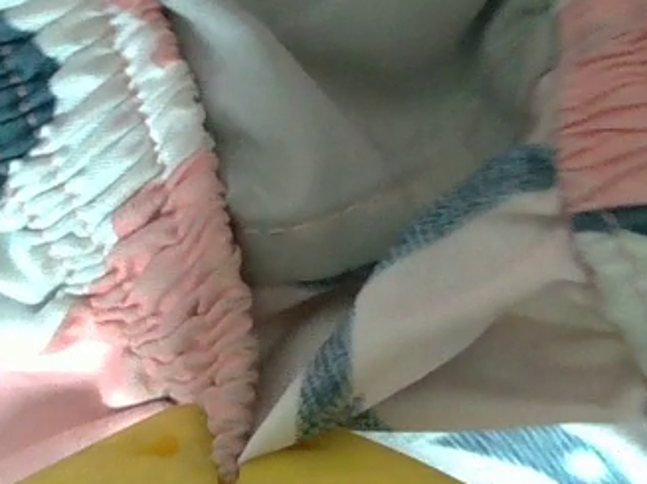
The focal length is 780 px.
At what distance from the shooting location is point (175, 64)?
0.293 ft

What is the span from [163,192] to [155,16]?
2.1cm

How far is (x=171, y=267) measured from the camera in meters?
0.093

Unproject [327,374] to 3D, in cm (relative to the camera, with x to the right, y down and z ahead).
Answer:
(0.0, 1.4, 8.4)

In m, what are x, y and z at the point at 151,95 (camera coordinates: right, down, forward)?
(-0.020, -0.017, 0.089)

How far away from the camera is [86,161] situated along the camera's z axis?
0.089 m

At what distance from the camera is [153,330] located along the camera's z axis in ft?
0.305

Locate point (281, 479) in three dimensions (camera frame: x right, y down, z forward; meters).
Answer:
(-0.004, 0.022, 0.075)

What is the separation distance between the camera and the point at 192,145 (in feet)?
0.302

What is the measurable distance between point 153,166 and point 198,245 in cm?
1.1

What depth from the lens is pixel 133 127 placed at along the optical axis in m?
0.090

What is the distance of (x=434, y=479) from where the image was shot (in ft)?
0.251

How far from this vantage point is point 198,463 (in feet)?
0.254

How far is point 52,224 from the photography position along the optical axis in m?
0.091

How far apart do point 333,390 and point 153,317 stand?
24 millimetres

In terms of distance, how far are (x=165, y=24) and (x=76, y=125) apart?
1.6cm
